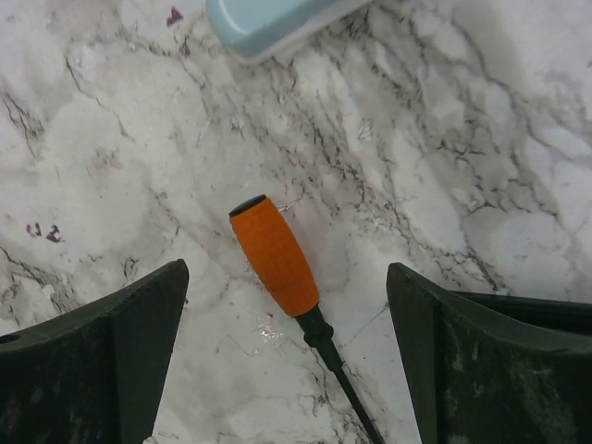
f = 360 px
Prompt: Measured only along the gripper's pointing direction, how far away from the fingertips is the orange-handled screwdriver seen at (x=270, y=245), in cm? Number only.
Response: 2.5

